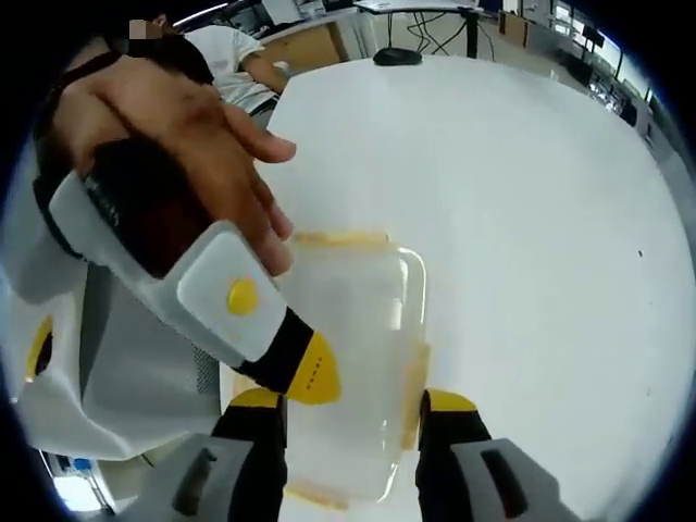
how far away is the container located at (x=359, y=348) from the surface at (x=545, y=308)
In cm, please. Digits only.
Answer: 18.2
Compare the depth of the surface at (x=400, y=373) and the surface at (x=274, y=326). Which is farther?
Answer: surface at (x=400, y=373)
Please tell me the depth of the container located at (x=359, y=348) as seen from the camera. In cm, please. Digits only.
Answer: 19.0
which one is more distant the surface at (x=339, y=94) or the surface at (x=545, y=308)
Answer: surface at (x=339, y=94)
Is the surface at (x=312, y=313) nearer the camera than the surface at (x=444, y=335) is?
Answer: no
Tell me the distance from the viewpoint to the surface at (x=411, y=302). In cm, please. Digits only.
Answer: 19.0
